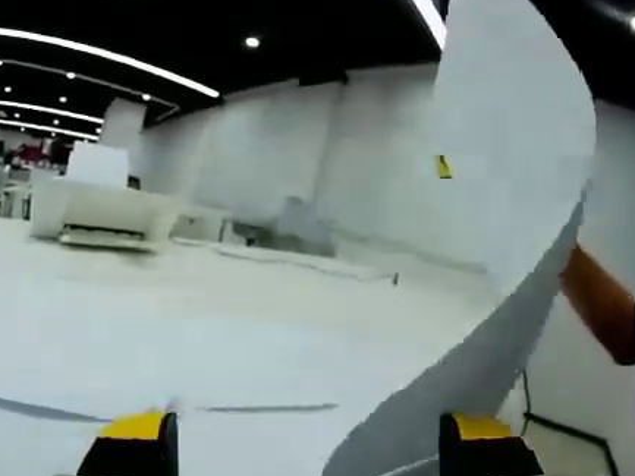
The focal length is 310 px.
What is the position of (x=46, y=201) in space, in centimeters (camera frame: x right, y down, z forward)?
(-60.2, -10.6, 49.2)

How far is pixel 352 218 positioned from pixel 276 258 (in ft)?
5.46

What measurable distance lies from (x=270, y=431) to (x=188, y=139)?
5527mm

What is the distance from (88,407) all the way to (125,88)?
559.4 centimetres

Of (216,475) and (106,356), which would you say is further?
(106,356)

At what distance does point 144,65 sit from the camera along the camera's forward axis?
3.10 meters

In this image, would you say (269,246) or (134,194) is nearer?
(134,194)

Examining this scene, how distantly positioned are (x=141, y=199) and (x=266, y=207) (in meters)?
2.78

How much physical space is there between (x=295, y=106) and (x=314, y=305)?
3377 millimetres

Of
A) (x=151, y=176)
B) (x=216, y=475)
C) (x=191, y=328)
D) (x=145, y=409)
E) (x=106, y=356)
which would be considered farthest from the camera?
(x=151, y=176)

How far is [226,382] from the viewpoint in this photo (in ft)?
0.78

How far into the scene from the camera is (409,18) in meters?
2.22

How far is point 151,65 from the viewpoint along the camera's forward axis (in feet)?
10.33

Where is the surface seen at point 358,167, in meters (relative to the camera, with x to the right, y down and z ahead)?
(0.386, -0.663, 2.840)

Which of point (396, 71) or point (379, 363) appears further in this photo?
point (396, 71)

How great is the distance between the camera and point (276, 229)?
2801mm

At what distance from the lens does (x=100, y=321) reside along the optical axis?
264 mm

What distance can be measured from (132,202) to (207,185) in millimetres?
3792

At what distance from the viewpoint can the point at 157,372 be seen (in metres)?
0.21

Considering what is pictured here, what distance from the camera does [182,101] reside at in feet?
16.07

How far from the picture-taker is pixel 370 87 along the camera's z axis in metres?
2.91

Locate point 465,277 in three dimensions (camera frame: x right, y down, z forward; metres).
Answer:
(1.116, 0.271, 2.126)

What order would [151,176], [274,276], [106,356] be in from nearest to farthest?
1. [106,356]
2. [274,276]
3. [151,176]
